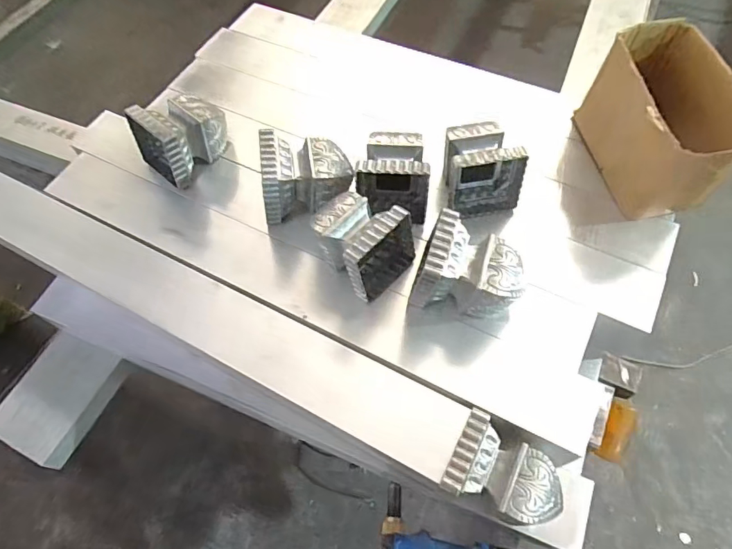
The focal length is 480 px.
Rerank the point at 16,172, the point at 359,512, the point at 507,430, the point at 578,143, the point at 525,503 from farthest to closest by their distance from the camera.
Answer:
the point at 359,512, the point at 16,172, the point at 578,143, the point at 507,430, the point at 525,503

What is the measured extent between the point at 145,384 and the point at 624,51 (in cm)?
140.9

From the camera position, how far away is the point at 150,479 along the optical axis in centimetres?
130.9

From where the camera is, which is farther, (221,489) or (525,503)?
(221,489)

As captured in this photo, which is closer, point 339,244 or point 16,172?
point 339,244

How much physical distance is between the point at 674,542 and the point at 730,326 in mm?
678

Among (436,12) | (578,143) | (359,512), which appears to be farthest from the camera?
(436,12)

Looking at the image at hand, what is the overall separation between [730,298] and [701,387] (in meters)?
0.318

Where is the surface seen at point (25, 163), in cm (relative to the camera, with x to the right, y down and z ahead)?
(-80.5, -26.2, 111.9)

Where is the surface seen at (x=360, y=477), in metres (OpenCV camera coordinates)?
(-0.016, 0.547, 1.284)

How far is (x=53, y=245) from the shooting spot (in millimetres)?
722

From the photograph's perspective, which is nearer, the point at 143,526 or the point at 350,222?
the point at 350,222

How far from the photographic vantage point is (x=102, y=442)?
4.422 ft

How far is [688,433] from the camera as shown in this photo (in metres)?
1.302

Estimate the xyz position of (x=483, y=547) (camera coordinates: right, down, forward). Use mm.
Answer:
(160, 372, 651)

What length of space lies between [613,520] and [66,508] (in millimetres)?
1448

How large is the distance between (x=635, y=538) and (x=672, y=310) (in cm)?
69.5

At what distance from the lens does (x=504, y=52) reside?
6.953ft

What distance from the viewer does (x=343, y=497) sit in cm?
127.7

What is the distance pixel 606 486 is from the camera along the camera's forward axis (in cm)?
129.1

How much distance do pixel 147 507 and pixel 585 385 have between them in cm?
118.0

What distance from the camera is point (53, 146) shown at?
43.83 inches

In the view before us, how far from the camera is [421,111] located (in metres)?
0.933
